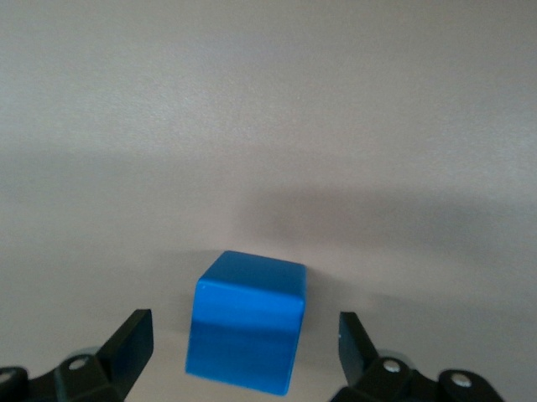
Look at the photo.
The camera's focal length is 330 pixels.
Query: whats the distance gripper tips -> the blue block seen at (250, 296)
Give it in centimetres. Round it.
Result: 3 centimetres.
